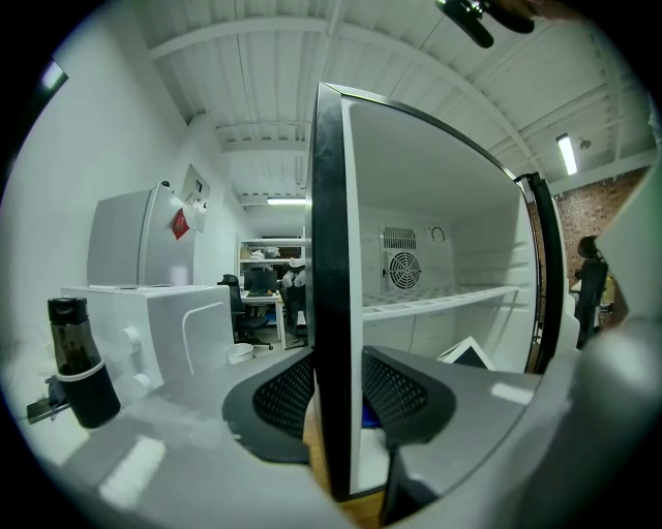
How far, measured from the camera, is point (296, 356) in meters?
0.082

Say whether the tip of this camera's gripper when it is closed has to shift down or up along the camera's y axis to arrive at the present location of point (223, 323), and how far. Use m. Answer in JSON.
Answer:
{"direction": "down", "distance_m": 0.095}

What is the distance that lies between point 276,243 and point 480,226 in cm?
350.7

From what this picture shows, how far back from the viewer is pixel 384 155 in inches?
5.92

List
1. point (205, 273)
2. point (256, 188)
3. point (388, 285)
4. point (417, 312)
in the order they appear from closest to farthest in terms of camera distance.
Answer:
point (417, 312), point (388, 285), point (205, 273), point (256, 188)

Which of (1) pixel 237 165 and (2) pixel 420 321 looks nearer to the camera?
(2) pixel 420 321

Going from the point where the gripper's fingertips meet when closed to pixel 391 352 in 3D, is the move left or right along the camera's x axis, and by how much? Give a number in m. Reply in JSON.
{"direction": "right", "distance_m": 0.023}

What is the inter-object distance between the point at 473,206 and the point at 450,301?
0.278 meters

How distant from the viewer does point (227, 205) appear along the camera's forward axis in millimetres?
2335

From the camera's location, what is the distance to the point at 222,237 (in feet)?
6.818

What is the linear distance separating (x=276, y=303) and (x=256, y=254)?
1.345 m

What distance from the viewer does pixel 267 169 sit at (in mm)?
2319

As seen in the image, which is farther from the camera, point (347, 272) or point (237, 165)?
point (237, 165)

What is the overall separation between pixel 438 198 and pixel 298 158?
260.8 centimetres

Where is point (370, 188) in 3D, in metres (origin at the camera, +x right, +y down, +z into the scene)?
(0.052, -0.123, 0.221)

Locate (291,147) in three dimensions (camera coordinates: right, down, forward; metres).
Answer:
(-0.617, -1.652, 1.763)

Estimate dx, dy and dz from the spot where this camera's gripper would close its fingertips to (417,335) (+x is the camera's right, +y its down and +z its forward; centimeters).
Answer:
(18.4, 10.6, 22.4)

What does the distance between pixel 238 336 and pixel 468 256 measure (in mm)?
2700

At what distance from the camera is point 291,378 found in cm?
6.9

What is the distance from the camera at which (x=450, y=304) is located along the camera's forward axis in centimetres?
14.8

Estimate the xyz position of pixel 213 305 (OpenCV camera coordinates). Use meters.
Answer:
(-0.296, 0.088, 0.315)

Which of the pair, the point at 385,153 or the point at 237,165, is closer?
the point at 385,153

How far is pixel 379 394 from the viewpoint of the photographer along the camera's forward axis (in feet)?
0.243

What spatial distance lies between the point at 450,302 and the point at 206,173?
2341 millimetres

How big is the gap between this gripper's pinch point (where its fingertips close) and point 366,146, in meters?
0.188

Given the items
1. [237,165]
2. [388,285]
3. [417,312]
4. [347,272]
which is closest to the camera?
[347,272]

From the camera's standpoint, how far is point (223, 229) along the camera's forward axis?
212.6 cm
